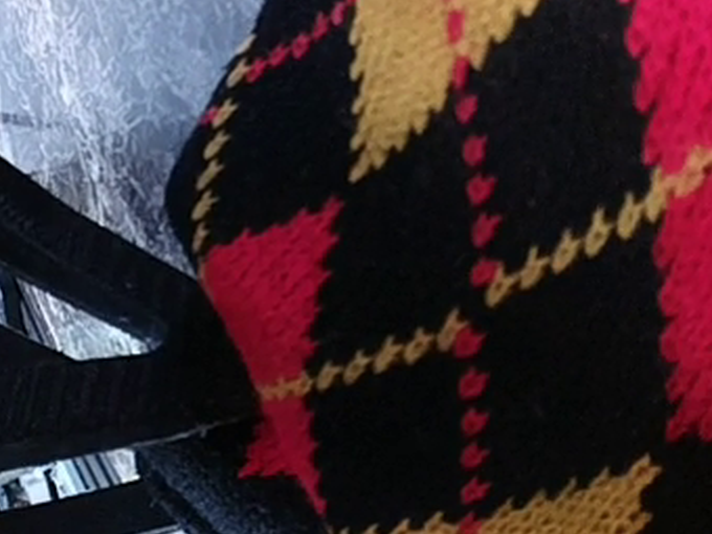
### Depth to the point at (197,189), please. (in centimeters) No need to be exact.
About 8 centimeters.

### The point at (413,256) and the point at (49,239): which is further from the camera?
The point at (49,239).

### How far is the point at (438,493) from me, looking through this camera, in centimeters? No need to be exact.
About 6 centimeters.

### Looking at this photo, what's the depth of the point at (302,430), in centimeters? No need to be exact.
About 7 centimeters.

### Depth estimate for the point at (212,354), please. (in centimeters) No need to be exact.
About 9 centimeters.

### How far off is the point at (120,386) from whoever took this picture, in centimeters? No need to be exact.
About 8 centimeters.

### I want to know how far the point at (438,493) is from the point at (212,354). (in centimeters) No need to be exact.
About 4 centimeters.

